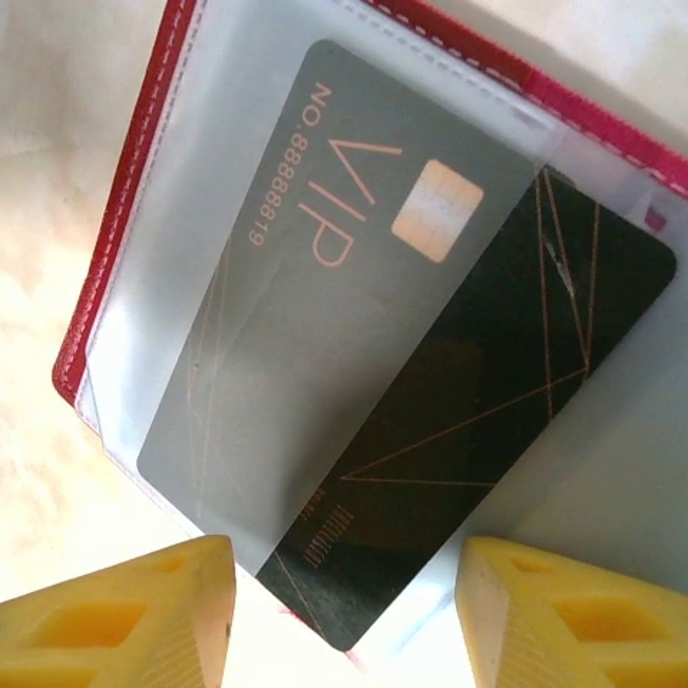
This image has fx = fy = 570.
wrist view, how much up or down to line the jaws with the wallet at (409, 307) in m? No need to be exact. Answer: Up by 0.04 m.
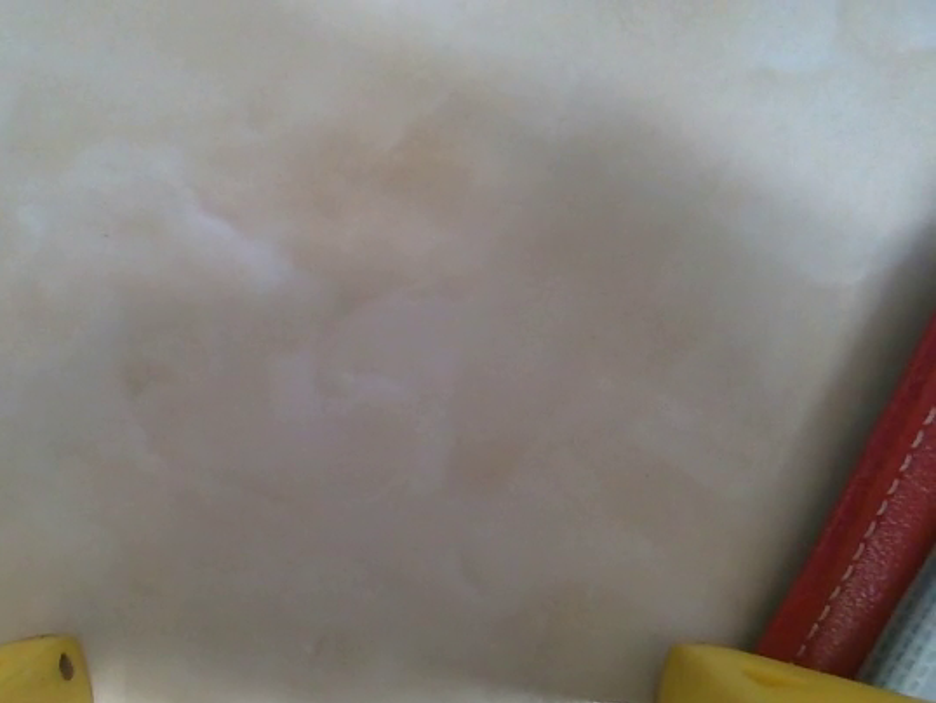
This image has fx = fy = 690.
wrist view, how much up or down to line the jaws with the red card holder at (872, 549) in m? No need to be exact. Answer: Up by 0.02 m.
